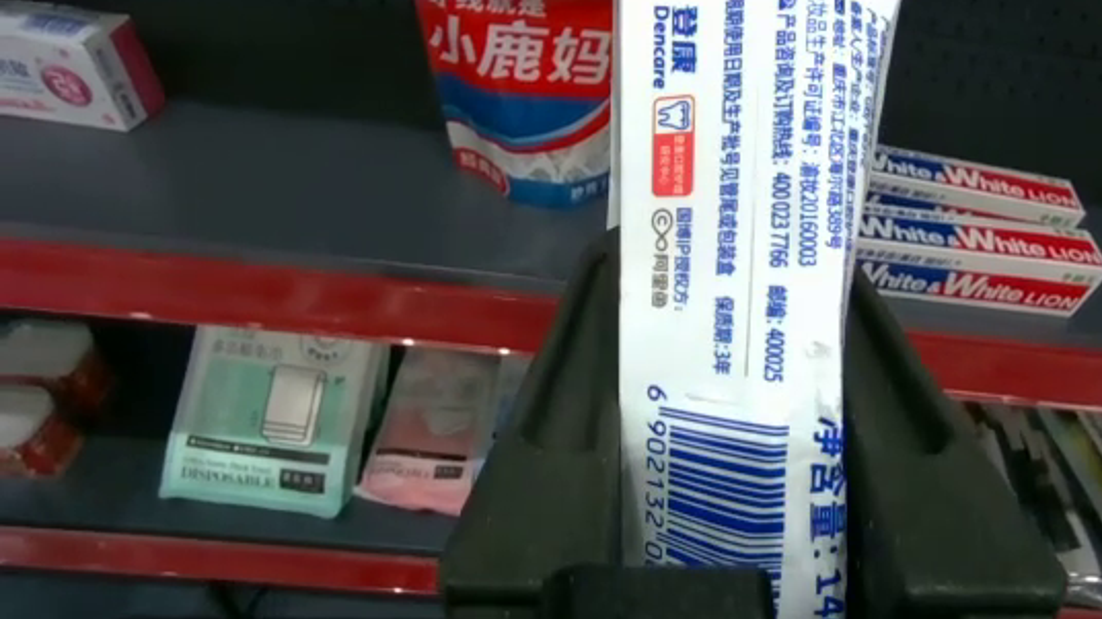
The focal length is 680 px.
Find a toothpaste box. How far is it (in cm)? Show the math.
Location: (1002, 264)
Edges: (977, 306), (988, 218)
Span in the image = √((988 - 977)² + (306 - 218)²) = 89 px
Actual span ≈ 5.4 cm
Depth = focal length × actual span / span in the image = 680 × 5.4 / 89 = 41.3 cm
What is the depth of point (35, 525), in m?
0.664
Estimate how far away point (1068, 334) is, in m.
0.408
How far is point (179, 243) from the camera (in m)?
0.373
